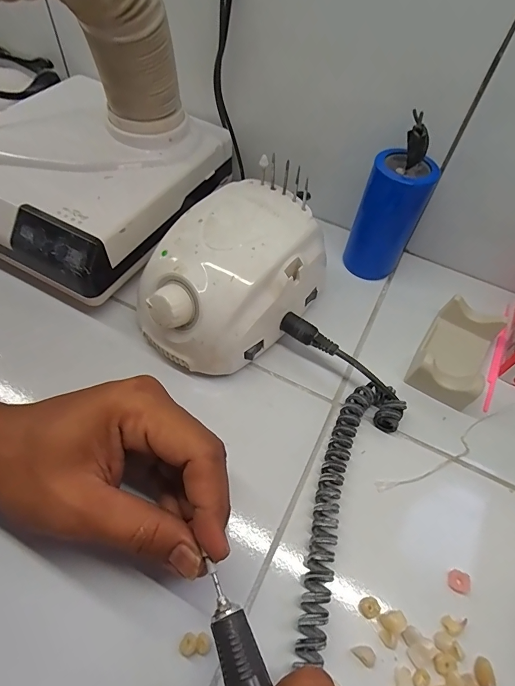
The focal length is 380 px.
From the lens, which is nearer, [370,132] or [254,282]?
[254,282]

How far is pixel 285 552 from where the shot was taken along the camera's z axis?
23.3 cm

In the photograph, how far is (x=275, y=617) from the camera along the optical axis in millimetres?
214

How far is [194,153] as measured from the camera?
0.34m

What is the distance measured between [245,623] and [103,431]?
10.9 cm

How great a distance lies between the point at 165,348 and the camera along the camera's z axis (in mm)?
283

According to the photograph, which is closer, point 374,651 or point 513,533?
point 374,651

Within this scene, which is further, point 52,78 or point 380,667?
point 52,78

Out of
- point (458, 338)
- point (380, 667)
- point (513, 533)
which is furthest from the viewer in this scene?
point (458, 338)

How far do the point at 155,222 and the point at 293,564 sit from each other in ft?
0.89

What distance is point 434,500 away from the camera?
0.834 ft

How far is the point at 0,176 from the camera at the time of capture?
0.32 meters

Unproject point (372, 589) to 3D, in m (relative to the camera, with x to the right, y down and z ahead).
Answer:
(0.066, 0.142, 0.221)

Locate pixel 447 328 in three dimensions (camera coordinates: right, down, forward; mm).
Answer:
(162, -12, 328)

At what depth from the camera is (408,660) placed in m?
0.20

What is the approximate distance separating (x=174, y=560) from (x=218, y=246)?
0.19 meters

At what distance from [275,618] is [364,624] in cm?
4.9

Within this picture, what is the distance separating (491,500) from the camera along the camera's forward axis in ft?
0.84

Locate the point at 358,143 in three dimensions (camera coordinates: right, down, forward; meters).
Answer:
(0.112, -0.222, 0.427)

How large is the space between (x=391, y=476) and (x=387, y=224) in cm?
20.1

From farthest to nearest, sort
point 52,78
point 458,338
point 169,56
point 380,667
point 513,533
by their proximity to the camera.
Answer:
point 52,78 → point 458,338 → point 169,56 → point 513,533 → point 380,667

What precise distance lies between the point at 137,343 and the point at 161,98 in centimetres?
19.3

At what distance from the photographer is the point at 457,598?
0.731 ft
